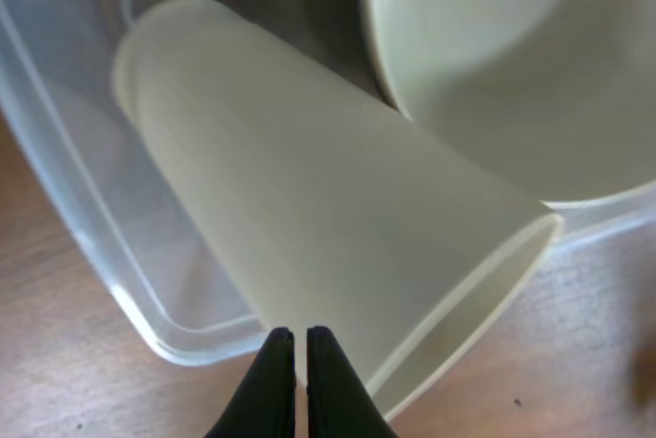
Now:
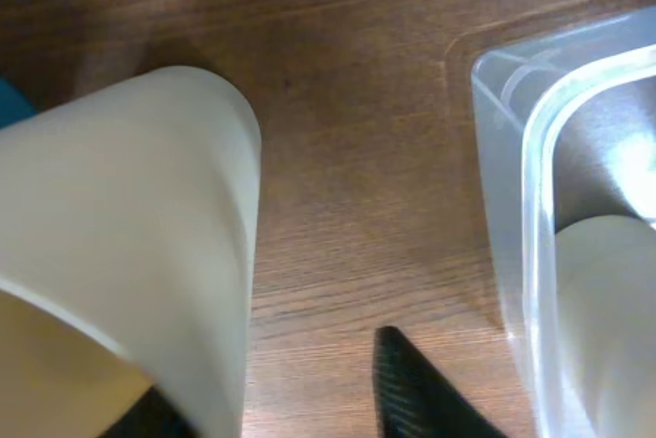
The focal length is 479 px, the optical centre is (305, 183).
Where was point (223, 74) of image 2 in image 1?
out of view
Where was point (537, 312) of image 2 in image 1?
[41, 163]
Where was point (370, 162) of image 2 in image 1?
hidden
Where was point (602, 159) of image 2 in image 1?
hidden
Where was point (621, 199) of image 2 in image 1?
hidden
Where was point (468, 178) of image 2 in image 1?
hidden
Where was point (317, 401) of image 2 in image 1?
[83, 346]
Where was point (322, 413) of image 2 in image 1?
[91, 357]
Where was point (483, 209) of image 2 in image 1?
hidden
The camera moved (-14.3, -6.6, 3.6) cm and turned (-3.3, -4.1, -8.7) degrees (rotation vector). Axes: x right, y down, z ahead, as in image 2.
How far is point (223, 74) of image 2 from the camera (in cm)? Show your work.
Match in image 1: out of view, so can't triangulate
Estimated depth: about 21.2 cm
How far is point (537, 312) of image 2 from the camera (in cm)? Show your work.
Match in image 1: (41, 163)
Lens distortion: small
With the camera's turn undone = (41, 163) rotated by (3.3, 4.1, 8.7) degrees = (90, 100)
Disparity in x = 90 - 537 = -447 px
Pixels from centre = 90 - 305 = -215 px
Depth = (focal length * move right - pixels from centre * move ahead) / disparity = (479 * (-14.3) - (-215) * 3.6) / (-447) = (-6849.7 - (-774)) / (-447) = -6075.7 / (-447) = 13.6 cm
